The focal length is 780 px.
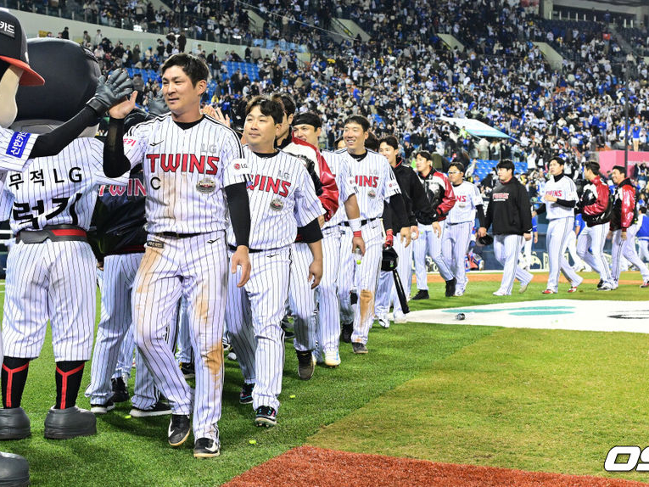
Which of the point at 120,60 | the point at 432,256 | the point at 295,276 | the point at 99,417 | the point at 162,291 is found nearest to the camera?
the point at 162,291

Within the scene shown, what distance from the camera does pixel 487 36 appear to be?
4555 centimetres

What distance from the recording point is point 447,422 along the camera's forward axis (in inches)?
191

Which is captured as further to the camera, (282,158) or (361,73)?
(361,73)

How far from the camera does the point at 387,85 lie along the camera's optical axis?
35.2 metres

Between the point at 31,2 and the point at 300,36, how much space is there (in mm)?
12002

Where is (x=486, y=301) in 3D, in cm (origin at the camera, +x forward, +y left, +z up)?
(1252, -259, -93)

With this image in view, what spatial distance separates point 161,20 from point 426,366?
92.4ft

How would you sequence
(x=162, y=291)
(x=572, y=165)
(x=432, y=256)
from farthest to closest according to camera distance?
(x=572, y=165)
(x=432, y=256)
(x=162, y=291)

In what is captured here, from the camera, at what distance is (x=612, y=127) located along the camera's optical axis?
131 feet

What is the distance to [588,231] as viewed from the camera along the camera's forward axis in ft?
46.4

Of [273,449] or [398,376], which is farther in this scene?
[398,376]

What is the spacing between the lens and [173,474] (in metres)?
3.83

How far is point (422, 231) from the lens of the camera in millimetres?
12992

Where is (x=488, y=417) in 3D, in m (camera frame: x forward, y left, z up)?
(4.97, -1.04, -1.10)

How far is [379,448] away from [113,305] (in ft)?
6.34

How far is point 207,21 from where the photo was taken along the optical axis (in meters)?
33.2

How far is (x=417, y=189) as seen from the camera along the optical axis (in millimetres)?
9912

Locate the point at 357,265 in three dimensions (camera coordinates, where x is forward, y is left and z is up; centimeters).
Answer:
(825, -35, -23)

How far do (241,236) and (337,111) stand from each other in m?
26.8

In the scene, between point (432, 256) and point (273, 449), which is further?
point (432, 256)

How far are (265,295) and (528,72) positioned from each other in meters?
40.8

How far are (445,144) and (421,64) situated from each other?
10765mm
